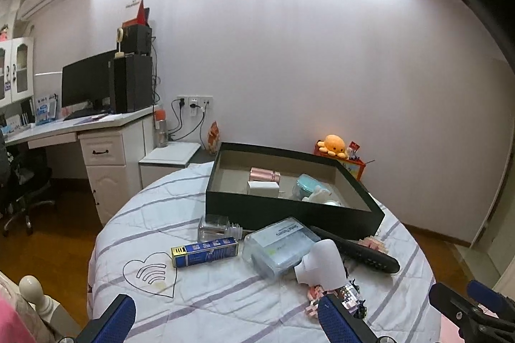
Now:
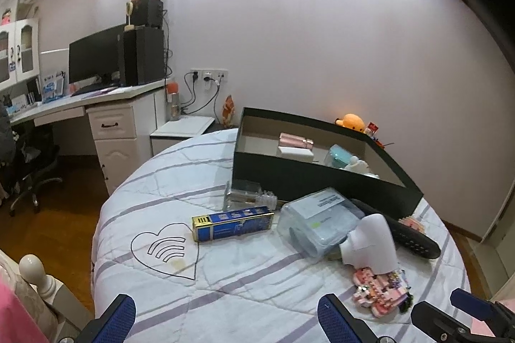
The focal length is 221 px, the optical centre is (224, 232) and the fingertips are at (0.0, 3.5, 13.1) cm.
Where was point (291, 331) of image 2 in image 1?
[248, 337]
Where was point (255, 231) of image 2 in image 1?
[223, 258]
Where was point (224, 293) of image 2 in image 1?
[195, 308]
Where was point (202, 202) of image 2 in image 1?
[180, 234]
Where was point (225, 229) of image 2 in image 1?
[198, 257]
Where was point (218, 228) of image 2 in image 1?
[192, 256]
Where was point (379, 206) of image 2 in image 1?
[337, 231]
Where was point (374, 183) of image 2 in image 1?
[334, 210]
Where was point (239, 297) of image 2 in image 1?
[207, 311]
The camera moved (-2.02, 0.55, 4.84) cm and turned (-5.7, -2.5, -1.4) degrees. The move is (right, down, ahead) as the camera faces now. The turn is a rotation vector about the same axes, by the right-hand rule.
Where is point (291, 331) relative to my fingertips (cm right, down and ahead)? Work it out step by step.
Same point in image 1: (248, 337)
Lens distortion: too large to triangulate
Estimated depth ≈ 14.5 cm
Right of the camera ≈ 4.9 cm
Down from the camera ≈ 7.2 cm
Offset = (right, down, depth) - fingertips = (4.9, 7.2, 14.5) - (0.0, 3.5, 13.1) = (4.9, 3.7, 1.4) cm
Between the fingers? no
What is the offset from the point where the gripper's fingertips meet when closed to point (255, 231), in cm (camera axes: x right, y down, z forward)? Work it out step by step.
Same point in image 1: (223, 258)
Lens distortion: small
Without the rotation = (223, 258) rotated by (5.7, 2.5, 1.4) degrees = (232, 236)
Disparity in x = 232 - 255 = -23 px
Pixels from centre = 232 - 224 = 8 px
Depth = (focal length × move right - pixels from centre × move ahead) / disparity = (221 × (-2.02) - 8 × 4.84) / (-23) = (-446.42 - 38.72) / (-23) = -485.14 / (-23) = 21.1 cm
Right of the camera = (x - centre x) × depth / focal length = (255 - 224) × 21.1 / 221 = 3.0 cm
Down from the camera = (y - centre y) × depth / focal length = (231 - 232) × 21.1 / 221 = -0.1 cm
Offset = (right, down, depth) - fingertips = (3.0, -0.1, 21.1) - (0.0, 3.5, 13.1) = (3.0, -3.6, 8.0) cm
Between the fingers? no
